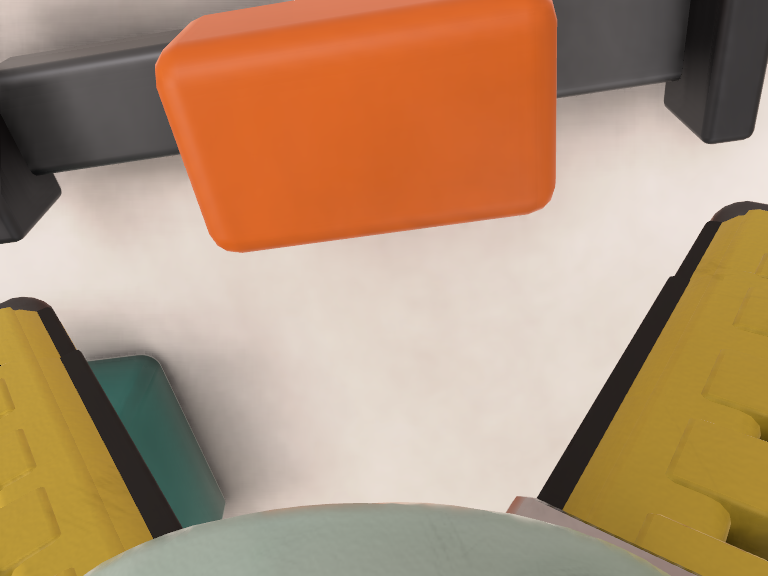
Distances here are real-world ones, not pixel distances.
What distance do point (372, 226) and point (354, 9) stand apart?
2.00 inches

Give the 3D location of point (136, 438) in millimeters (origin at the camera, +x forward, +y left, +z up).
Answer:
(267, 104, -64)

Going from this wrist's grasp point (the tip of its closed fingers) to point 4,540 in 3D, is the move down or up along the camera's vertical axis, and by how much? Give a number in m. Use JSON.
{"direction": "down", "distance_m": 0.021}

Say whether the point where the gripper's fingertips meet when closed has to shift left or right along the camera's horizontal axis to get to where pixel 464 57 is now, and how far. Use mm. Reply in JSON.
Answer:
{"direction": "right", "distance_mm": 19}

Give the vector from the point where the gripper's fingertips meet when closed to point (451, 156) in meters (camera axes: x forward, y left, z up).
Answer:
(0.032, -0.017, 0.037)

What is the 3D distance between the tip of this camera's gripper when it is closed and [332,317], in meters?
0.171

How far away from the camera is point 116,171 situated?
0.805 ft

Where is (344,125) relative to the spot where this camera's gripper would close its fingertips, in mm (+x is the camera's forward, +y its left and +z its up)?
(27, 8, 43)

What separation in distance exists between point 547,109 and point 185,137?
8.4cm

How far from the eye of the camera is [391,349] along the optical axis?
29.9 cm

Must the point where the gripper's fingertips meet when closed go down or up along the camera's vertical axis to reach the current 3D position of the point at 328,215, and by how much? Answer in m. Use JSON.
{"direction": "up", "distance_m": 0.024}

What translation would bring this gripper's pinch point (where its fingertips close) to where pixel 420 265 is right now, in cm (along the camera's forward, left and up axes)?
(15.4, -1.7, 1.6)

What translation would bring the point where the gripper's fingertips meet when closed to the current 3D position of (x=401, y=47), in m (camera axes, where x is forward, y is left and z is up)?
(0.017, -0.005, 0.057)

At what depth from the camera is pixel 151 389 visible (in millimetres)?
286

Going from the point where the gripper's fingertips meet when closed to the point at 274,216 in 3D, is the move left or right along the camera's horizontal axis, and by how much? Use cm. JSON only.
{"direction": "left", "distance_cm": 2.6}

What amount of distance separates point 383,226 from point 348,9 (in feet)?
0.168

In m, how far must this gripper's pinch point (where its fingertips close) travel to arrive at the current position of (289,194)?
0.052

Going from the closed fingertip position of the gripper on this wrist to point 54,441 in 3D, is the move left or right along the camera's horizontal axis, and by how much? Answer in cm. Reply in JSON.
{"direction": "left", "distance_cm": 4.1}

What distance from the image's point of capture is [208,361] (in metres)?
0.303

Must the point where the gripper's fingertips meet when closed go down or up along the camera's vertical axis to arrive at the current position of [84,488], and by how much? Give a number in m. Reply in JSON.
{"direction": "down", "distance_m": 0.017}
